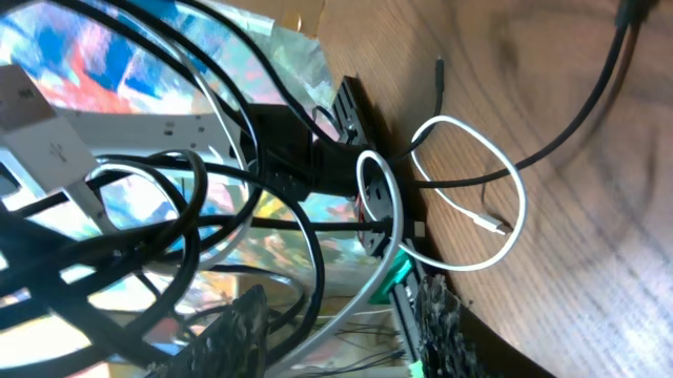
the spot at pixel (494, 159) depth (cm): 25.5
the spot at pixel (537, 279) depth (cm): 20.9
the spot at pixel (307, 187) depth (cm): 36.4
